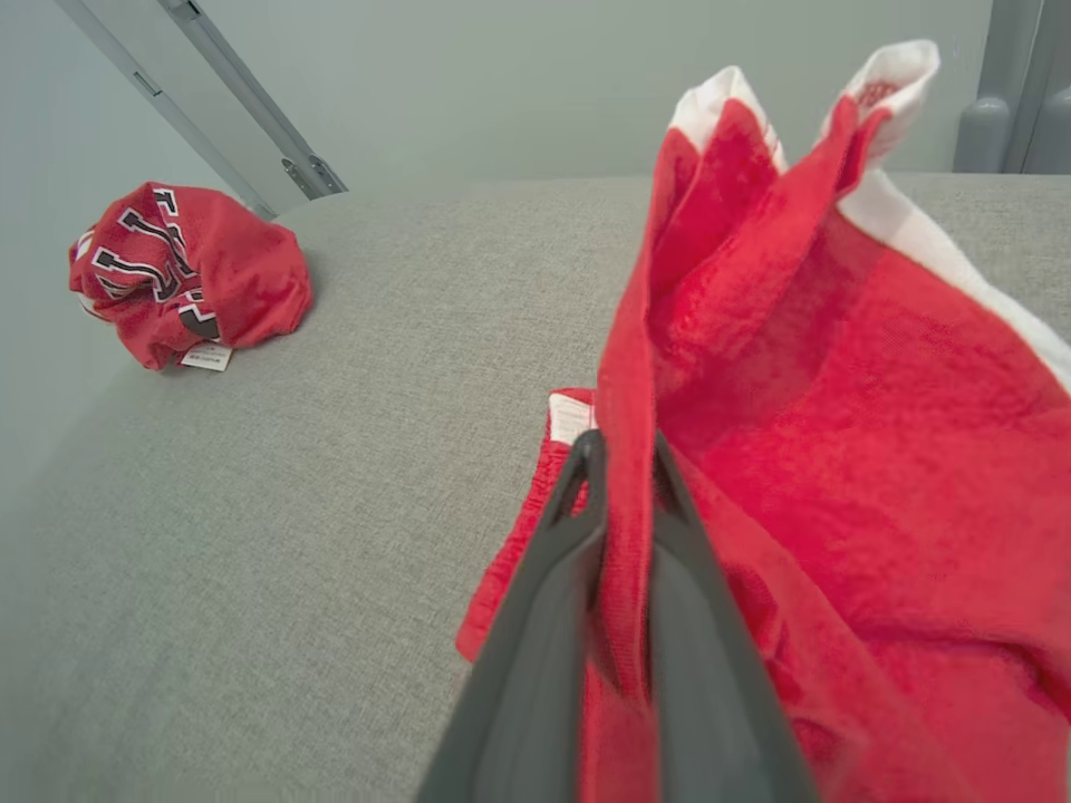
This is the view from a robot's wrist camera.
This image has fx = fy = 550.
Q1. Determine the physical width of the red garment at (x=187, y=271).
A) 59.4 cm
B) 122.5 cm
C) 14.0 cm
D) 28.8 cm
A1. C

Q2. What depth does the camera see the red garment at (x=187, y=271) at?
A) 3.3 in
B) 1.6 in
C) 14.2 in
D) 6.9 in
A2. C

